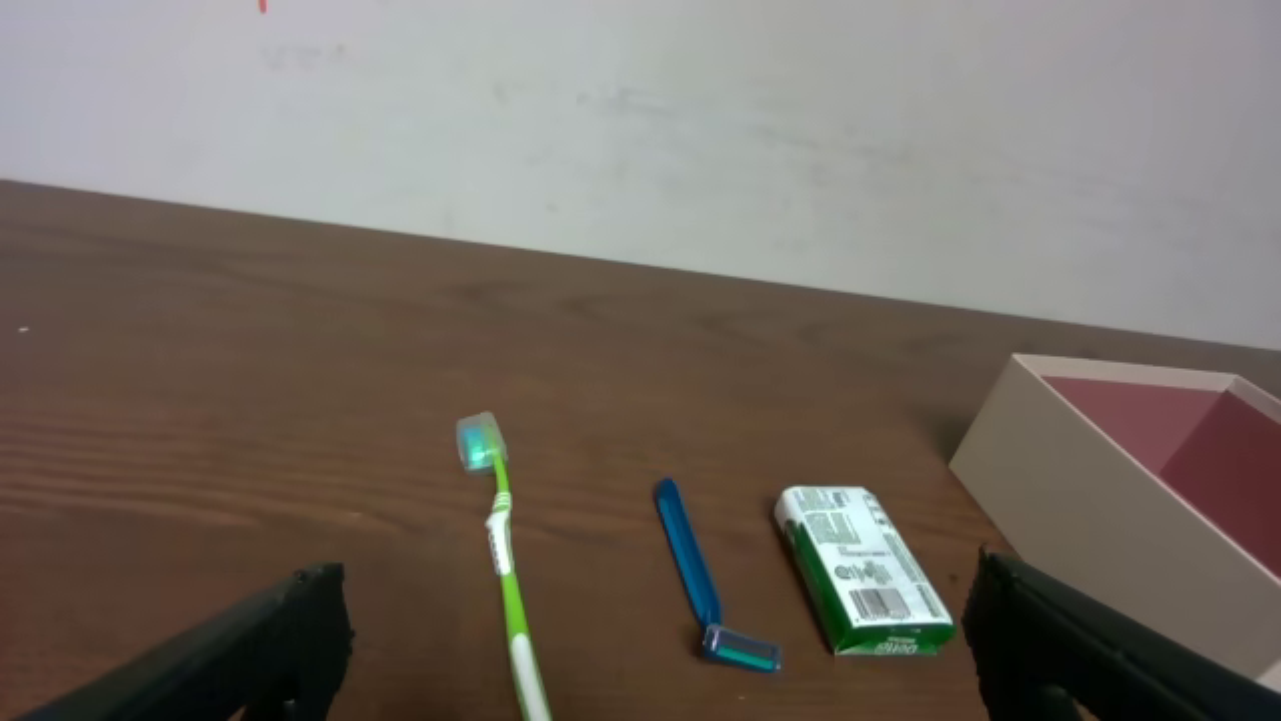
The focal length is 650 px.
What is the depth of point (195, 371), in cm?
36.9
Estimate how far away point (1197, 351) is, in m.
0.736
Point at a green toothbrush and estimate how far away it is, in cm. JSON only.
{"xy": [483, 449], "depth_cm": 34.5}
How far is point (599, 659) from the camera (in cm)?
26.8
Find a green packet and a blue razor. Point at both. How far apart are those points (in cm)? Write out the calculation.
Green packet: pixel (877, 603), depth ≈ 28.9 cm
Blue razor: pixel (731, 649), depth ≈ 27.3 cm
Difference across the image ≈ 6.9 cm
Depth difference = 28.9 − 27.3 = 1.6 cm
Straight-line distance = √(difference across the image² + depth difference²) = √(6.9² + 1.6²) = 7.1 cm
